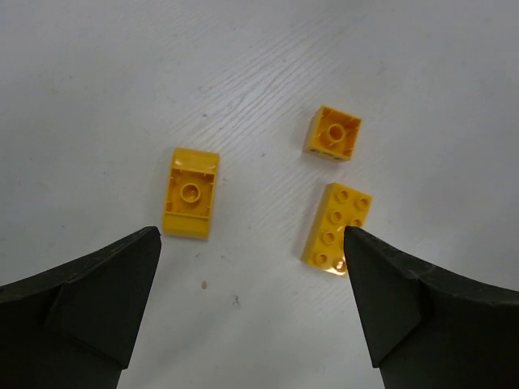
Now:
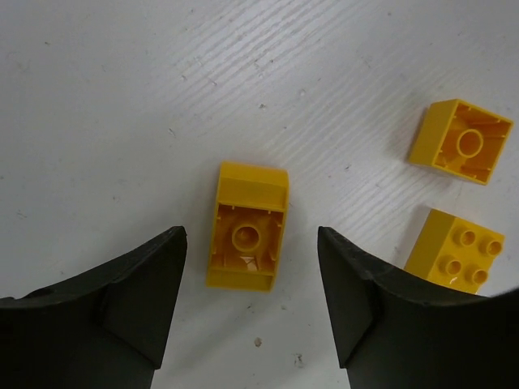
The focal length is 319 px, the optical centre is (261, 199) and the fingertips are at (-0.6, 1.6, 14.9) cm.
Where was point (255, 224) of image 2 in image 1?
[196, 183]
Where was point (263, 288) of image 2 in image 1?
[203, 233]
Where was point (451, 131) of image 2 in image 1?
[322, 125]
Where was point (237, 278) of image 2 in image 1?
[183, 220]
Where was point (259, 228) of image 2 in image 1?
[199, 186]
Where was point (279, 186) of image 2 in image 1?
[212, 159]
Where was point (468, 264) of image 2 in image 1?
[347, 215]
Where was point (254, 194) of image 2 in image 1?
[195, 163]
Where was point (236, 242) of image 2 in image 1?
[183, 195]
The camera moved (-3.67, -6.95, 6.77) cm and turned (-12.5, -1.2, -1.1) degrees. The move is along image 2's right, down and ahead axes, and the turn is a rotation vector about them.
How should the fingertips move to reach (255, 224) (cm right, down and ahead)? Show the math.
In image 1: (196, 183)
Lens distortion: small
Without the rotation = (196, 183) rotated by (12.5, 1.2, 1.1) degrees = (202, 110)
Disparity in y = 110 − 224 = -114 px
Pixels from centre = 110 − 199 = -89 px
Depth = (focal length × move down − pixels from centre × move ahead) / disparity = (319 × (-6.95) − (-89) × 6.77) / (-114) = (-2217.05 − (-602.53)) / (-114) = -1614.52 / (-114) = 14.2 cm
Right of the camera = (x − centre x) × depth / focal length = (255 − 261) × 14.2 / 319 = -0.3 cm
Down from the camera = (y − centre y) × depth / focal length = (224 − 199) × 14.2 / 319 = 1.1 cm
From the fingertips = (right, down, depth) − fingertips = (-0.3, 1.1, 14.2) − (-0.6, 1.6, 14.9) = (0.3, -0.5, -0.7) cm
Would the fingertips close on that exact spot? yes
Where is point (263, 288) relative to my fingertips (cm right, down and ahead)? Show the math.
In image 1: (203, 233)
Lens distortion: small
Without the rotation = (203, 233) rotated by (12.5, 1.2, 1.1) degrees = (210, 162)
Disparity in y = 162 − 288 = -126 px
Pixels from centre = 162 − 199 = -37 px
Depth = (focal length × move down − pixels from centre × move ahead) / disparity = (319 × (-6.95) − (-37) × 6.77) / (-126) = (-2217.05 − (-250.49)) / (-126) = -1966.56 / (-126) = 15.6 cm
Right of the camera = (x − centre x) × depth / focal length = (263 − 261) × 15.6 / 319 = 0.1 cm
Down from the camera = (y − centre y) × depth / focal length = (288 − 199) × 15.6 / 319 = 4.4 cm
From the fingertips = (right, down, depth) − fingertips = (0.1, 4.4, 15.6) − (-0.6, 1.6, 14.9) = (0.7, 2.8, 0.7) cm
Would the fingertips close on that exact spot? no
